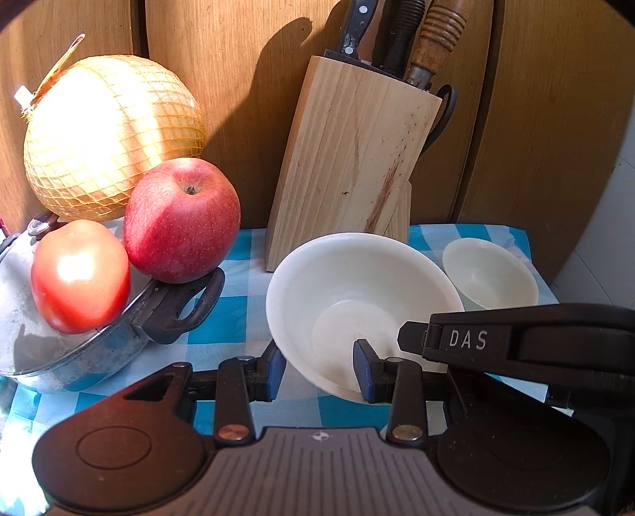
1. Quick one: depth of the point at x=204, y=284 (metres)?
approx. 0.200 metres
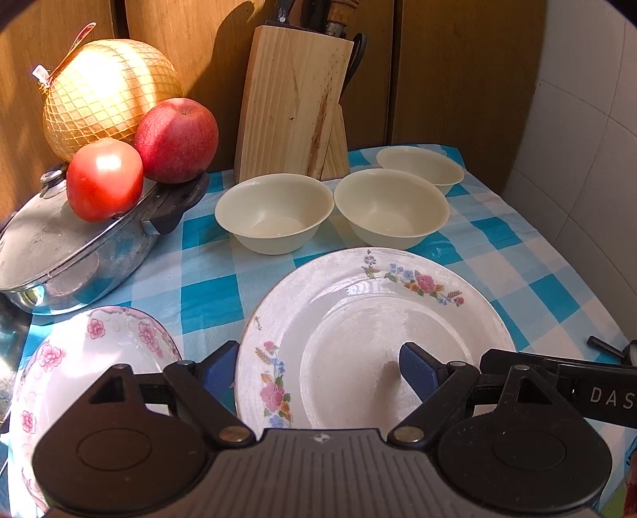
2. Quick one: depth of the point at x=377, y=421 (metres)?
approx. 0.140 metres
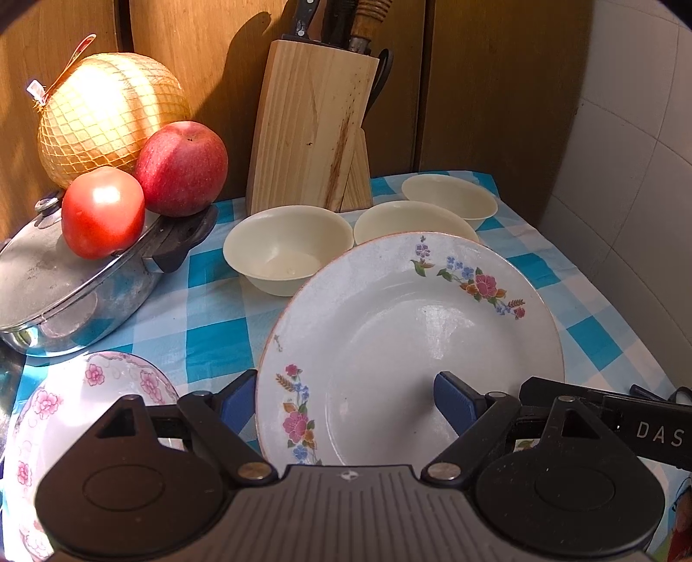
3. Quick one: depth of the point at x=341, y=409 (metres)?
approx. 0.147 metres
